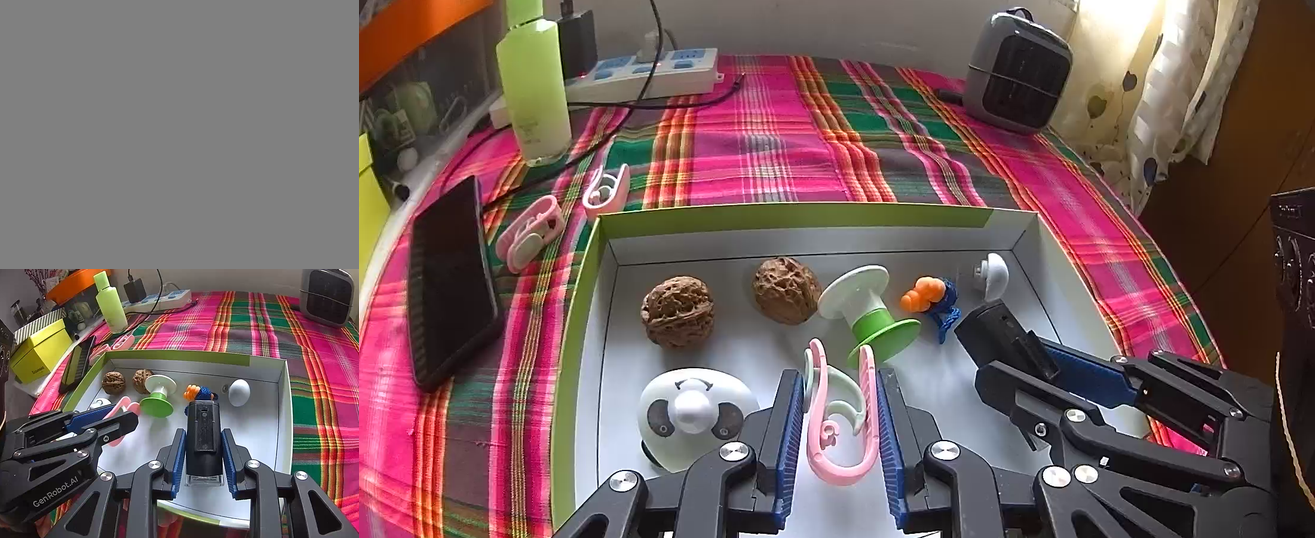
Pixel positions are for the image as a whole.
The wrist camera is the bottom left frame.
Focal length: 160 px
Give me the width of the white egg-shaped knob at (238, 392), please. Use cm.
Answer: about 2.0 cm
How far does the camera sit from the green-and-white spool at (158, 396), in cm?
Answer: about 14.7 cm
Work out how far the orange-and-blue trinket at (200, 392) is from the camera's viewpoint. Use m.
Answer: about 0.151 m
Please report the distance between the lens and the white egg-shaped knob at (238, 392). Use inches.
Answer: about 5.6 in
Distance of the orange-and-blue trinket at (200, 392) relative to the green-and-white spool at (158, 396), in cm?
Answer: about 3.9 cm
